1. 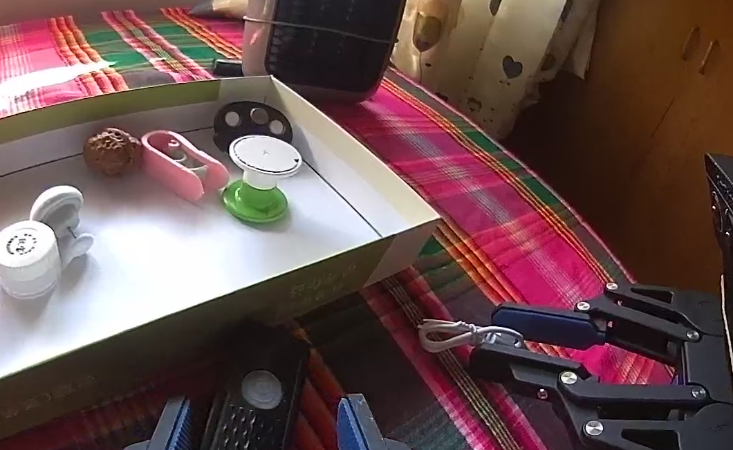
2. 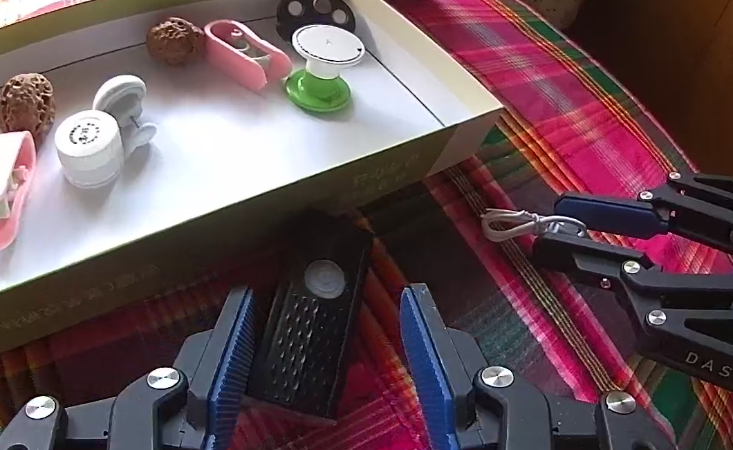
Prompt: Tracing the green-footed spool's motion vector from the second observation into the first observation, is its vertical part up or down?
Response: Down

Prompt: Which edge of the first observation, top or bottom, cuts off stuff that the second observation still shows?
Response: Bottom

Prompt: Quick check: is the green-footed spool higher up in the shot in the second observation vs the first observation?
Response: Yes

